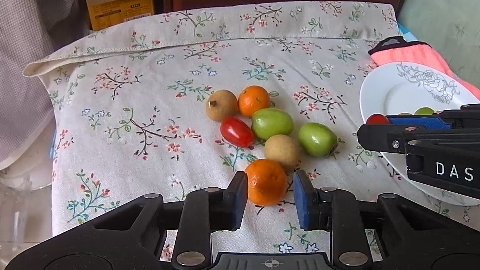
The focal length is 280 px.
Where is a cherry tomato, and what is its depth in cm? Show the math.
Pixel: (237, 132)
Edges: (223, 120), (249, 146)
Size in the image = √((249 - 223)² + (146 - 120)²) = 37 px
True size ≈ 3.1 cm
Depth = focal length · true size / size in the image = 280 · 3.1 / 37 = 23.5 cm
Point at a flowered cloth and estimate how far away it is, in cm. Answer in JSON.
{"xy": [142, 76], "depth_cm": 28.1}
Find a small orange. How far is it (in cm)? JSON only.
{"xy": [266, 182], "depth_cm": 18.5}
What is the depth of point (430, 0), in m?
0.456
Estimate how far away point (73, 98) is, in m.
0.241
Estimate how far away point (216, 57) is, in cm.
32.4
